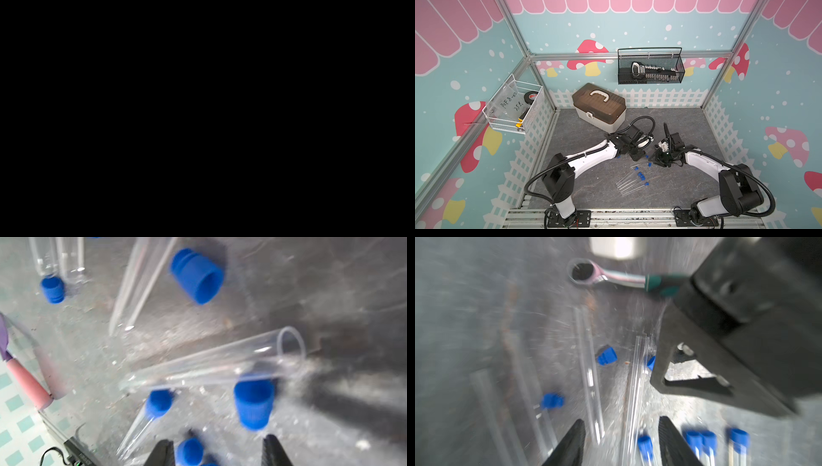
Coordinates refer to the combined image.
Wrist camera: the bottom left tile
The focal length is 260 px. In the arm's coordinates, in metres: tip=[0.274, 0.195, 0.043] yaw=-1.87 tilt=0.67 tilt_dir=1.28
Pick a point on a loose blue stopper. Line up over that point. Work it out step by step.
Loose blue stopper: at (252, 403)
Where the gripper would land: (248, 422)
Gap right in the image ≈ 0.002 m
Gap up in the image ≈ 0.012 m
Image right, in the arm's axes = (cos(yaw), sin(yaw)) = (cos(-1.87), sin(-1.87)) = (-0.295, -0.956)
Image up, in the arm's axes = (-sin(yaw), cos(yaw)) = (0.956, -0.295)
Move = gap right × image right + gap up × image up = 0.002 × (-0.295, -0.956) + 0.012 × (0.956, -0.295) = (0.011, -0.005) m
Goal = tip + move = (0.274, 0.195) + (0.011, -0.005) = (0.285, 0.190) m
Distance to move = √(0.011² + (-0.005)²) = 0.012 m
Lined up to begin with (within 0.02 m)? 0.012 < 0.02, so yes
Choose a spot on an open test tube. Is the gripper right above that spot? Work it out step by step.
Open test tube: at (211, 365)
Where the gripper would land: (248, 422)
Gap right in the image ≈ -0.031 m
Gap up in the image ≈ 0.006 m
Image right, in the arm's axes = (cos(yaw), sin(yaw)) = (cos(-1.87), sin(-1.87)) = (-0.295, -0.956)
Image up, in the arm's axes = (-sin(yaw), cos(yaw)) = (0.956, -0.295)
Move = gap right × image right + gap up × image up = -0.031 × (-0.295, -0.956) + 0.006 × (0.956, -0.295) = (0.015, 0.028) m
Goal = tip + move = (0.274, 0.195) + (0.015, 0.028) = (0.289, 0.223) m
Distance to move = √(0.015² + 0.028²) = 0.032 m
Lined up (within 0.02 m)? 0.032 ≥ 0.02, so no
